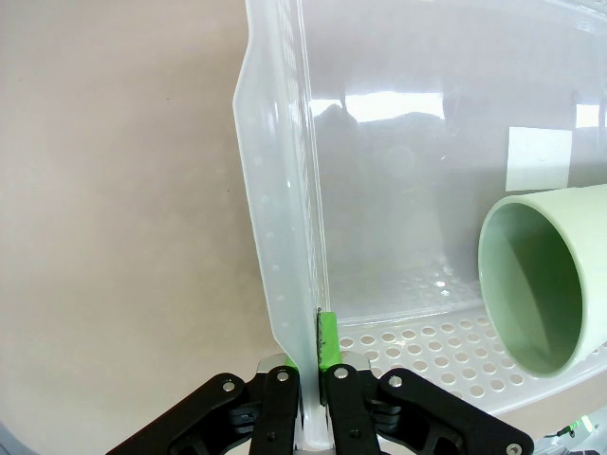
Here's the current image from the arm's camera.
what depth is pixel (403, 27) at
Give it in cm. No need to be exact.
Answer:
13 cm
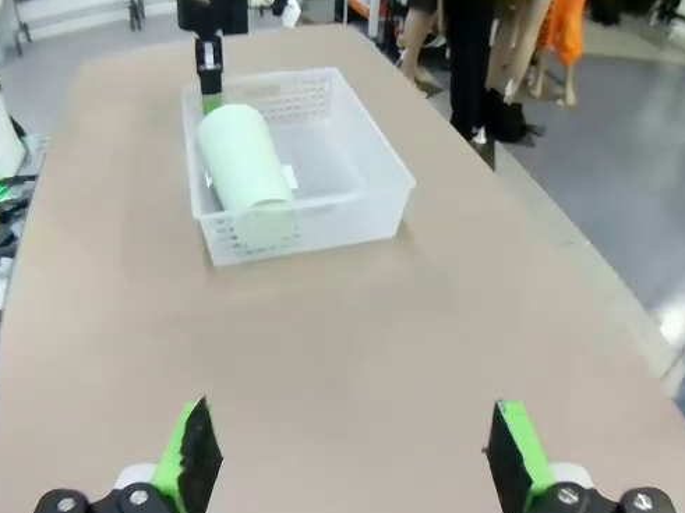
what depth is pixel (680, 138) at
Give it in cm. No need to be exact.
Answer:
263 cm
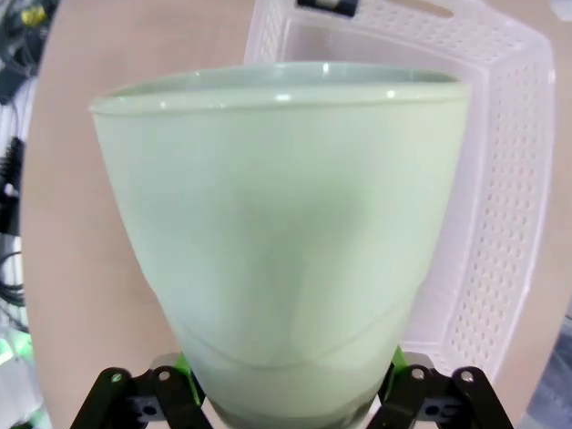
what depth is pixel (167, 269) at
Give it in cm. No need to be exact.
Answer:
6 cm
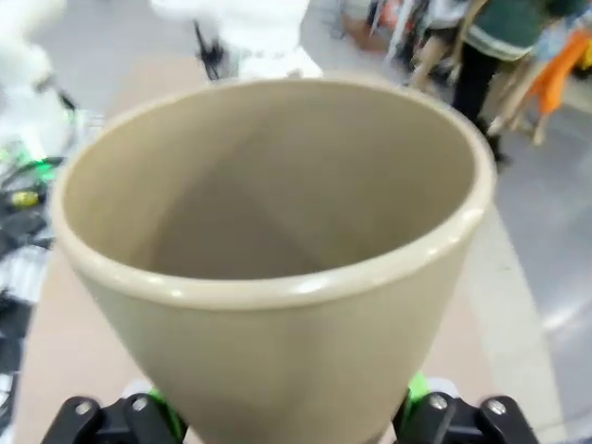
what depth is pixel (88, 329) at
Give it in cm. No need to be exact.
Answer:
41 cm
